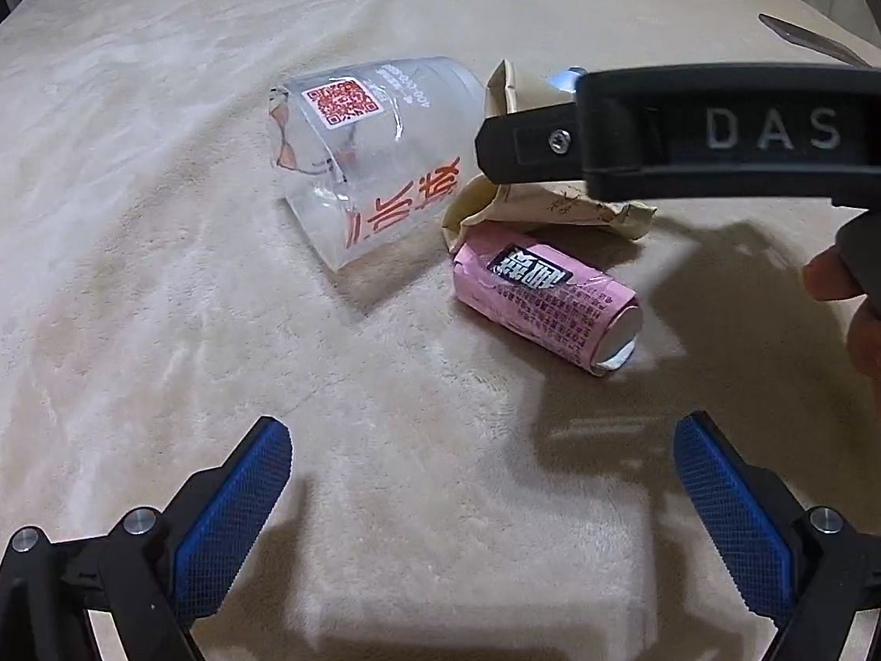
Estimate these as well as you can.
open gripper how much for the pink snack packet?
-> 3.1cm
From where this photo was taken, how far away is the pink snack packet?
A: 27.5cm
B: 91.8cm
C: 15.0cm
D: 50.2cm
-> C
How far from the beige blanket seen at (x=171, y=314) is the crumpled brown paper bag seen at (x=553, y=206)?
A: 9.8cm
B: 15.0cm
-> B
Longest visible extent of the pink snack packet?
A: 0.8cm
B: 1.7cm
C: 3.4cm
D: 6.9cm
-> D
